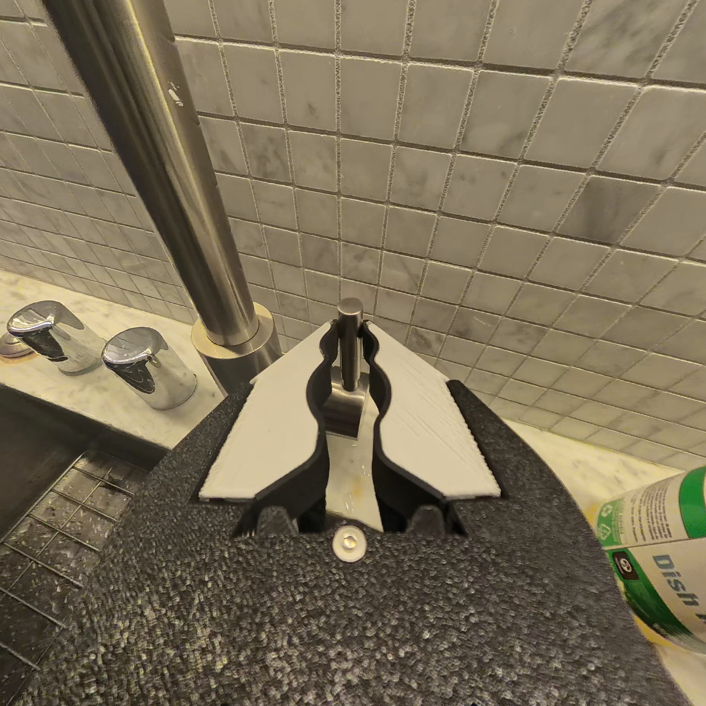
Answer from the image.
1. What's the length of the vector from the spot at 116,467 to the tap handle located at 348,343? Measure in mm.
roughly 417 millimetres
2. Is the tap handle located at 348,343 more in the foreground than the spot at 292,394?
no
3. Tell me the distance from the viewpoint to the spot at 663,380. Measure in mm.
roughly 185 millimetres
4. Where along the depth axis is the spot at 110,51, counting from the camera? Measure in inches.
roughly 2.9 inches
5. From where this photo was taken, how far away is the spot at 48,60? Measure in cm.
roughly 16.1 centimetres
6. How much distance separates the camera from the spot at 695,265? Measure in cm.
roughly 13.5 centimetres
